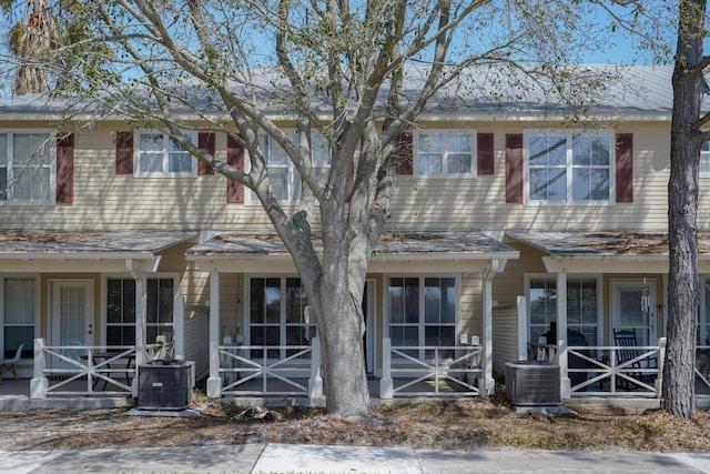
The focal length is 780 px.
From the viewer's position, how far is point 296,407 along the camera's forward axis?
12.8 meters

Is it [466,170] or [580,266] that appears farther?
[466,170]

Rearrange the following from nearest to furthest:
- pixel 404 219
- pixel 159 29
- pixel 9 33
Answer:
pixel 159 29 → pixel 9 33 → pixel 404 219

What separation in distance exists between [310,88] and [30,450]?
8152 millimetres

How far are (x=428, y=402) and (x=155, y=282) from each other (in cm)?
636

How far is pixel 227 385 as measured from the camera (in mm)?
14016

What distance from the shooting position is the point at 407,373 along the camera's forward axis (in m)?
15.4

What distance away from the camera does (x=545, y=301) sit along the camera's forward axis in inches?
628

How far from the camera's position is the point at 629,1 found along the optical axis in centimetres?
1037

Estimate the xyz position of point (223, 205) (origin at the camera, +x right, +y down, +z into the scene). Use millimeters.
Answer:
(-2621, -619, 15633)

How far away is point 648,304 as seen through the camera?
1571 cm

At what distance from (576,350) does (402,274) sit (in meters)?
3.79

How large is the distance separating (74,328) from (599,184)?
11.0m

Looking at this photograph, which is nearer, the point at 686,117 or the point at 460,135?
the point at 686,117

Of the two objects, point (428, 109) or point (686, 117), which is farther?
point (428, 109)

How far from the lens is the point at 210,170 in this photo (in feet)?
51.5

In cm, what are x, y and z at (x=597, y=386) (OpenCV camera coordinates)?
(445, 275, 1439)

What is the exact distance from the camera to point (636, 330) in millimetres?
15898

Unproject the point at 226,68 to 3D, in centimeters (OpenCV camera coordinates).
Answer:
(-157, -206, 958)

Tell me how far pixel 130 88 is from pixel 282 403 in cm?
565

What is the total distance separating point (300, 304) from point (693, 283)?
305 inches

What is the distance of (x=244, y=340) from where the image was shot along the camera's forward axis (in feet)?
50.5

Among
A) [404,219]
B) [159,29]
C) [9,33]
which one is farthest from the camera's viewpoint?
[404,219]
